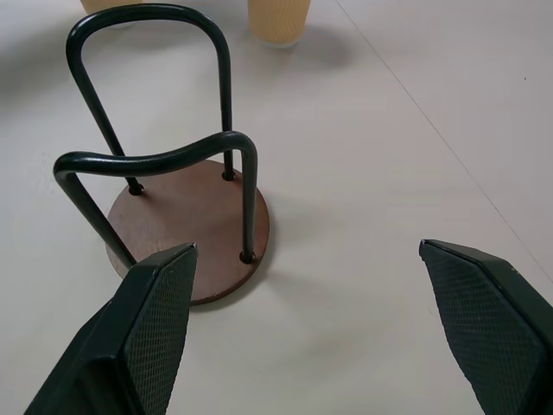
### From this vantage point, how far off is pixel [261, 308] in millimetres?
It's 203mm away.

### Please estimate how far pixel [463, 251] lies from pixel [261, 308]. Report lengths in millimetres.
The distance is about 139mm.

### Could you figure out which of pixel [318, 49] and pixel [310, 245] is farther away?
The more distant is pixel [318, 49].

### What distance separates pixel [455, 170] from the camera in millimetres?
The depth is 283mm.

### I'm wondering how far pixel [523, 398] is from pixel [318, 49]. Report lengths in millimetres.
Best guess: 348mm.

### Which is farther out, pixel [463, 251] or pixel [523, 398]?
My answer is pixel [463, 251].

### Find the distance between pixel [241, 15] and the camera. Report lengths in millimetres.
361mm from the camera.

